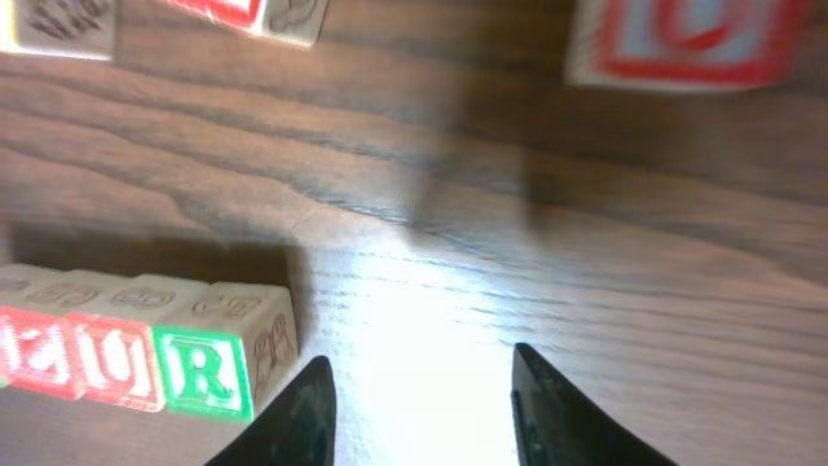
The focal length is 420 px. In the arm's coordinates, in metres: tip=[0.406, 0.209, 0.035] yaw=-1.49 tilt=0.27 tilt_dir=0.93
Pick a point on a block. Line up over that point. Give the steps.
Block: at (225, 342)
Going straight down, the gripper lands at: (436, 309)
Error right in the image: about -0.055 m
Error up in the image: about -0.002 m
Image right, in the arm's axes = (cos(yaw), sin(yaw)) = (cos(-1.49), sin(-1.49)) = (0.081, -0.997)
Image up, in the arm's axes = (-sin(yaw), cos(yaw)) = (0.997, 0.081)
Move = error right * image right + error up * image up = -0.055 * (0.081, -0.997) + (-0.002) * (0.997, 0.081) = (-0.006, 0.055) m
Target = tip + move = (0.406, 0.209) + (-0.006, 0.055) = (0.400, 0.264) m
Distance to move = sqrt((-0.006)^2 + 0.055^2) = 0.055 m
Lined up before moving (within 0.02 m)? 0.055 >= 0.02, so no
